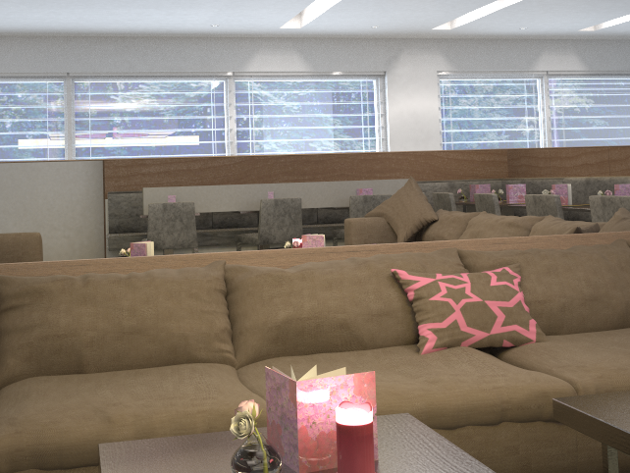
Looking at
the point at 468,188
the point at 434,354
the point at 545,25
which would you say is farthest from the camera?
the point at 545,25

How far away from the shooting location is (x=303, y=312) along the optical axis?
2621 millimetres

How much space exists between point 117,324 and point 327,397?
1073 millimetres

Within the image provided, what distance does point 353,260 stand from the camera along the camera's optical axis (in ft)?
9.23

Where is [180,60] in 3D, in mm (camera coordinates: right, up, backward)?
(-1462, 1900, -9209)

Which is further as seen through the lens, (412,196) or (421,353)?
(412,196)

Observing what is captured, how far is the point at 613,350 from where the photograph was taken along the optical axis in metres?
2.60

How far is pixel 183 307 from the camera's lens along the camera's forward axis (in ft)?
8.45

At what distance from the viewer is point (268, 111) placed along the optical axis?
31.7 ft

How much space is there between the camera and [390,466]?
1602 mm

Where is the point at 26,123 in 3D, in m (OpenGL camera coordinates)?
(-3.04, 1.19, -8.98)

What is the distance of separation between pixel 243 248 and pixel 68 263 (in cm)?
57

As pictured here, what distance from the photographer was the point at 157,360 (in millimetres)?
2518

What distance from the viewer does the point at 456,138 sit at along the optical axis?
33.8 feet

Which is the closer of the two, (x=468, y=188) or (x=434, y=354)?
(x=434, y=354)

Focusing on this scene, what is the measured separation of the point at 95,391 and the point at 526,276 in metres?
1.42

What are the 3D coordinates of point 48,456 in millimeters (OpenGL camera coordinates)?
(-591, -484, -1978)

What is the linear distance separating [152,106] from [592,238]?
268 inches

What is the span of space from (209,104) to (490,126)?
340 cm

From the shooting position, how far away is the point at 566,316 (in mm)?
2859

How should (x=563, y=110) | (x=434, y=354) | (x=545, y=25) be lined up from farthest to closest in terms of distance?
(x=563, y=110), (x=545, y=25), (x=434, y=354)

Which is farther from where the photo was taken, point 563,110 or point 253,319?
point 563,110

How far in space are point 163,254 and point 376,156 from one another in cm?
81
